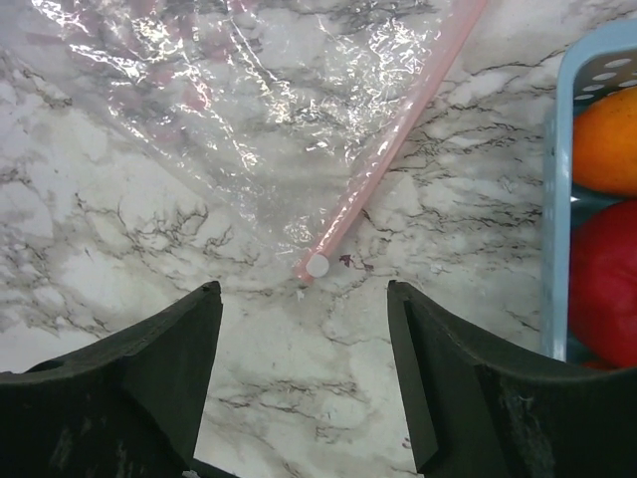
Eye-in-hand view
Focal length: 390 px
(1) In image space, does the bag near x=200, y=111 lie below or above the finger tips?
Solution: above
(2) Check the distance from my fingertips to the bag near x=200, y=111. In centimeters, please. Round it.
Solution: 22
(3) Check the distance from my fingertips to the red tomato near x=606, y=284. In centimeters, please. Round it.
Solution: 13
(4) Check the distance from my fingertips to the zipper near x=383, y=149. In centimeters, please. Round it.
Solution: 15
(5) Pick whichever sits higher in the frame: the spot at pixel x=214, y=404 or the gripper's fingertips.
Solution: the gripper's fingertips
